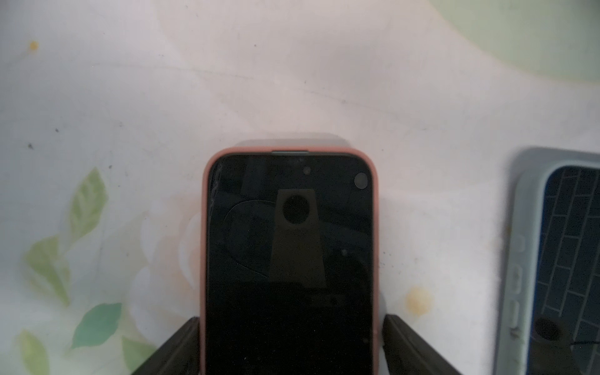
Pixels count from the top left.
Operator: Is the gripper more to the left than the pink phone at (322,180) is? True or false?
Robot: true
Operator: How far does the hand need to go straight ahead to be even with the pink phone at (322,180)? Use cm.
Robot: 1.8 cm
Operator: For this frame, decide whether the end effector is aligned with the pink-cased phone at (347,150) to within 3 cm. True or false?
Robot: false
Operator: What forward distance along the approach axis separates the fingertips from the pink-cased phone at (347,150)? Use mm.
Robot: 32 mm
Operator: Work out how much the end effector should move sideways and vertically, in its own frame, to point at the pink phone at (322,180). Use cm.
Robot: right by 1.2 cm, up by 5.6 cm
